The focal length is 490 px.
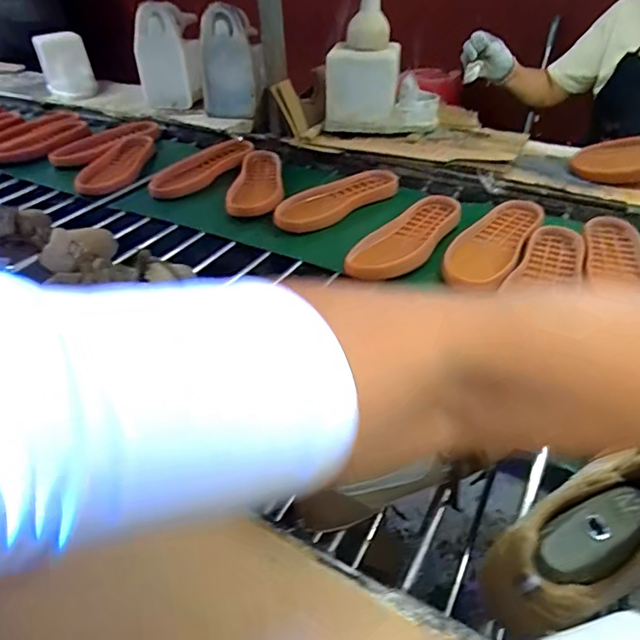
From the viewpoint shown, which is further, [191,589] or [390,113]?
[390,113]

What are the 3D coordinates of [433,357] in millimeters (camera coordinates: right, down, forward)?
(46, 15, 196)

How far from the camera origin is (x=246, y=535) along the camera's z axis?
0.414 metres

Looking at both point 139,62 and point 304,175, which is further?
point 139,62

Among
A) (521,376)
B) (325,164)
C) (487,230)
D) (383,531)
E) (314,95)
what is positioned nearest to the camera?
(521,376)

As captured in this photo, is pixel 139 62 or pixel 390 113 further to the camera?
pixel 139 62

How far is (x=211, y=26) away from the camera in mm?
1164

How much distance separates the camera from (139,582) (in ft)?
1.254

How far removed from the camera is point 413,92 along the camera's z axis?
3.715 feet

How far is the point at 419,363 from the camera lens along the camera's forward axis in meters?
0.196

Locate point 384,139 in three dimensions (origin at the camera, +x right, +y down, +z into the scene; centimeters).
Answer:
(14.8, -41.0, 110.8)

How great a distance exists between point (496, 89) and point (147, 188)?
2.838 feet

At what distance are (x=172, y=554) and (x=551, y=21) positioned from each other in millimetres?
2497

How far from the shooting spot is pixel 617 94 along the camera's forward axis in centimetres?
118.0

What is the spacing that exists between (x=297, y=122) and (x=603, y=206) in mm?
778

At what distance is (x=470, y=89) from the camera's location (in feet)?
3.777

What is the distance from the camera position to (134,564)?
0.391 metres

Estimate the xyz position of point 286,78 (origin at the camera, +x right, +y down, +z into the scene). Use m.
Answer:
(-0.083, -0.596, 1.198)

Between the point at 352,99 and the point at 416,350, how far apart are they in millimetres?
1092

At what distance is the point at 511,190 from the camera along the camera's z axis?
3.237ft

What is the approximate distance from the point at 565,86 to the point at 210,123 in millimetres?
942

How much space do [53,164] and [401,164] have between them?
30.75 inches

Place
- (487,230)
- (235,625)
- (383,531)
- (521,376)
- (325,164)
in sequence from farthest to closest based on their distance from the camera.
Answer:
1. (325,164)
2. (383,531)
3. (487,230)
4. (235,625)
5. (521,376)
